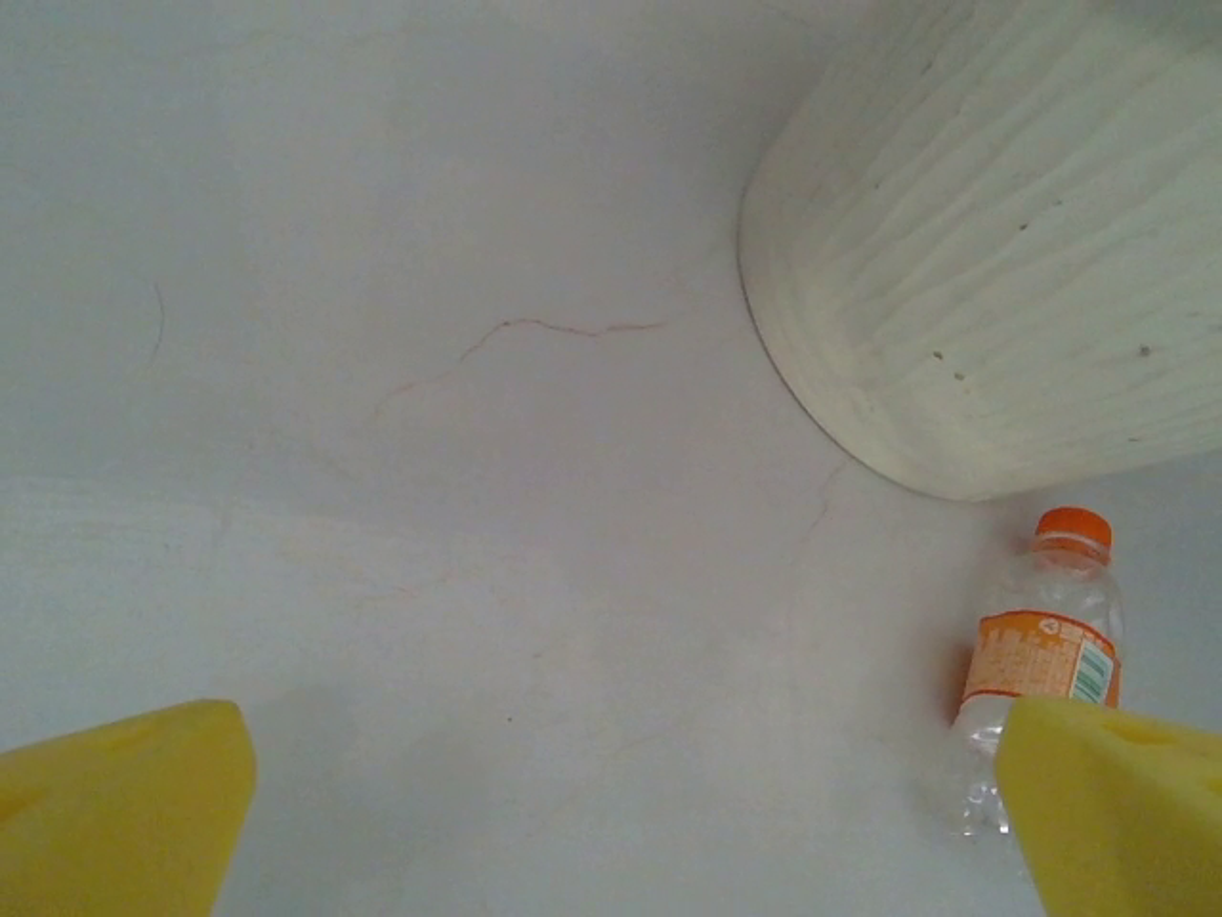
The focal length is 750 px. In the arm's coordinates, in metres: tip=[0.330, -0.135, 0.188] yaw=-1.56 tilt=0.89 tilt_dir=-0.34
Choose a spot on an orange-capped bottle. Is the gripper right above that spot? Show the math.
Orange-capped bottle: at (1051, 631)
Going straight down, the gripper lands at: (420, 742)
Error right in the picture ≈ 0.228 m
Error up in the picture ≈ 0.040 m
Picture right, in the arm's axes = (cos(yaw), sin(yaw)) = (cos(-1.56), sin(-1.56)) = (0.011, -1.000)
Picture up, in the arm's axes = (-sin(yaw), cos(yaw)) = (1.000, 0.011)
Move = error right × picture right + error up × picture up = 0.228 × (0.011, -1.000) + 0.040 × (1.000, 0.011) = (0.043, -0.228) m
New position = tip + move = (0.330, -0.135) + (0.043, -0.228) = (0.373, -0.363) m
Distance to move = √(0.043² + (-0.228)²) = 0.232 m
Lined up (within 0.02 m)? 0.232 ≥ 0.02, so no
